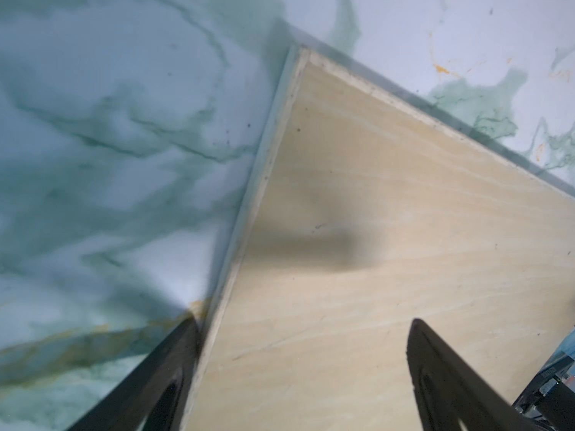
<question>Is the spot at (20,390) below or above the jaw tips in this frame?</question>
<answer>Below.</answer>
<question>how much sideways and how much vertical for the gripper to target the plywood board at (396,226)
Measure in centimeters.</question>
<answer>right by 4.4, then up by 2.2</answer>
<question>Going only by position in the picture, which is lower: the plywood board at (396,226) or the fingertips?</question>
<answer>The fingertips.</answer>
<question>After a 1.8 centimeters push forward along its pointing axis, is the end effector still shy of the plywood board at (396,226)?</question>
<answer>Yes.</answer>
